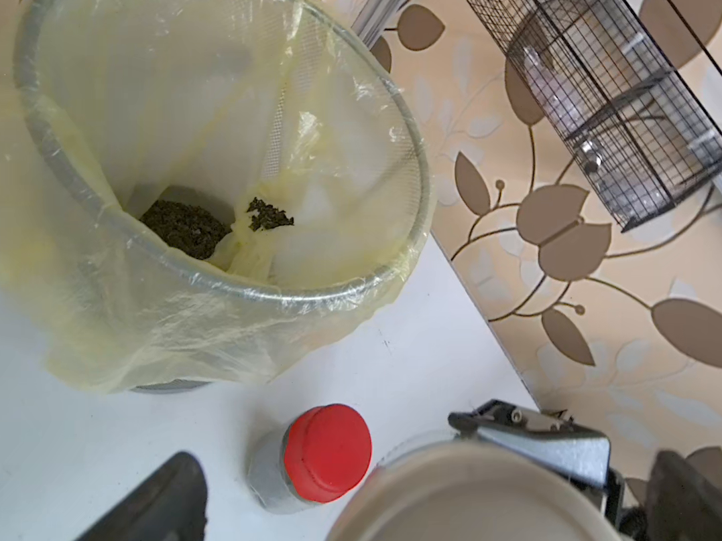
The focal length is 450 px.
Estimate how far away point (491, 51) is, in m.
0.710
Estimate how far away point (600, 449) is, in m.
0.246
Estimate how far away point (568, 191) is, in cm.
69.3
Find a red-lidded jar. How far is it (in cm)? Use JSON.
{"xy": [310, 463], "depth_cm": 35.6}
